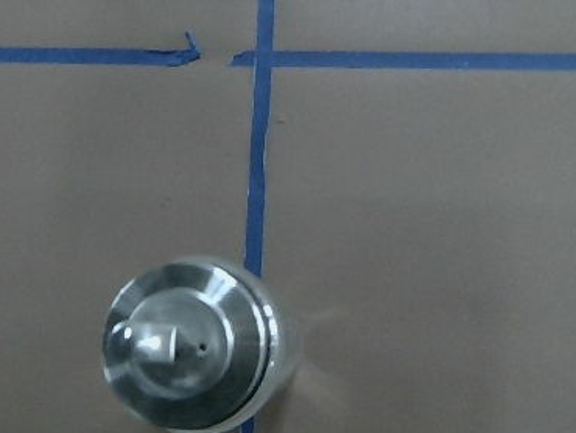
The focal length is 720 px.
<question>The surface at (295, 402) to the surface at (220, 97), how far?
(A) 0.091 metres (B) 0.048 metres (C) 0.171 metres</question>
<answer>C</answer>
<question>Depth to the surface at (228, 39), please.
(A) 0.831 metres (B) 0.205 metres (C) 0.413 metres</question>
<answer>C</answer>
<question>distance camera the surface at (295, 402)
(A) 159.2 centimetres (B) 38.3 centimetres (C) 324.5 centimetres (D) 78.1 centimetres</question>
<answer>B</answer>
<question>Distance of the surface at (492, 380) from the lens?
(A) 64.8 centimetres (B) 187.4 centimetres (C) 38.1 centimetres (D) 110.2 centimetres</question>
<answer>C</answer>
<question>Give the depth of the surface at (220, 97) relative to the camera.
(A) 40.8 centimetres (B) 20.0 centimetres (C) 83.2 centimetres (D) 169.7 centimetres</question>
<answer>A</answer>
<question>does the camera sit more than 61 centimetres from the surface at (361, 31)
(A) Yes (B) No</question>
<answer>B</answer>
